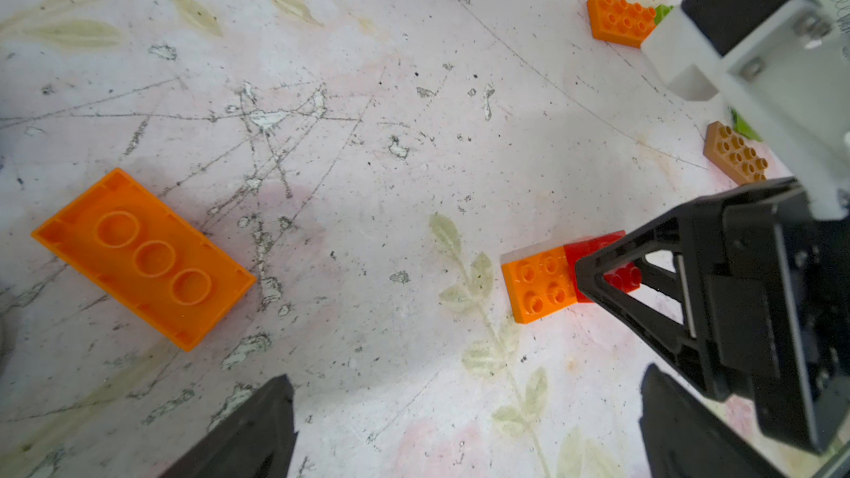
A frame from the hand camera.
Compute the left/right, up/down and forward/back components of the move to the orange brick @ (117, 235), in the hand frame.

0.129 m left, 0.015 m up, 0.049 m forward

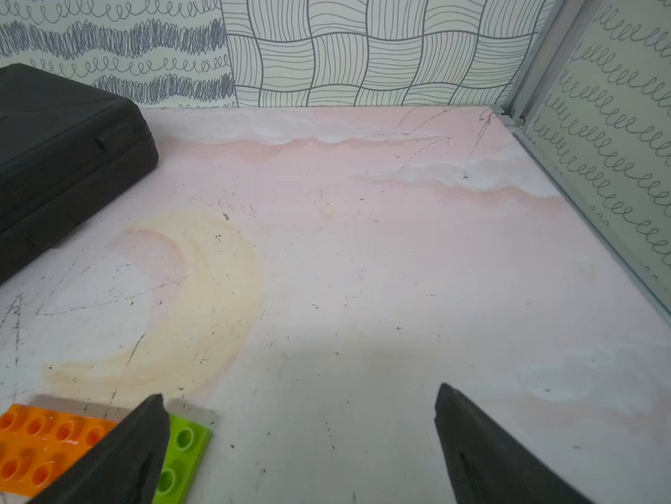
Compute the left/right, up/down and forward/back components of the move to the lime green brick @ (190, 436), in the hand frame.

0.055 m left, 0.054 m down, 0.023 m forward

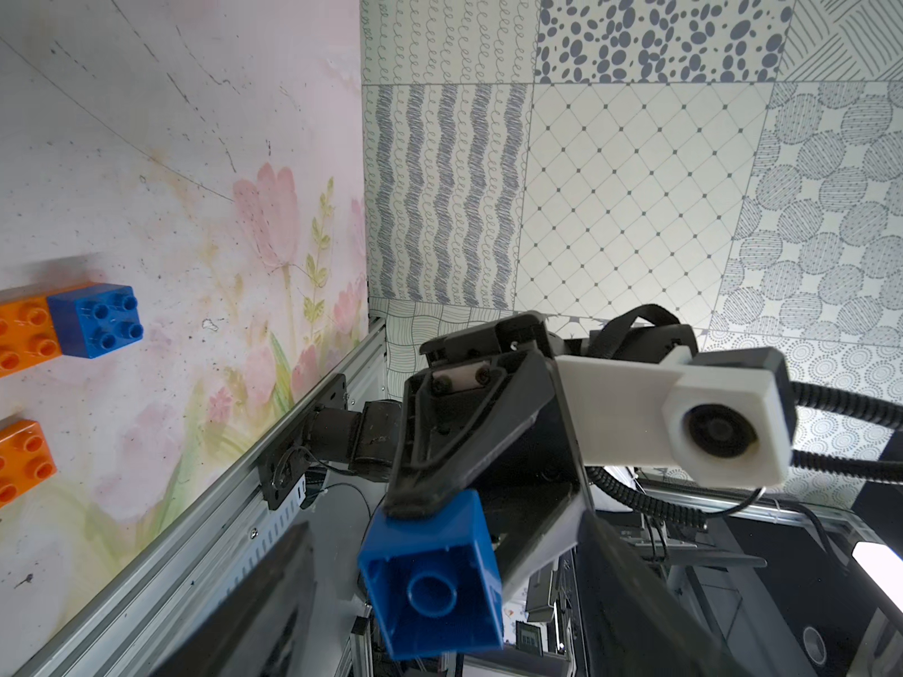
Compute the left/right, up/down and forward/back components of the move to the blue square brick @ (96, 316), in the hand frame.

0.189 m left, 0.002 m up, 0.123 m forward

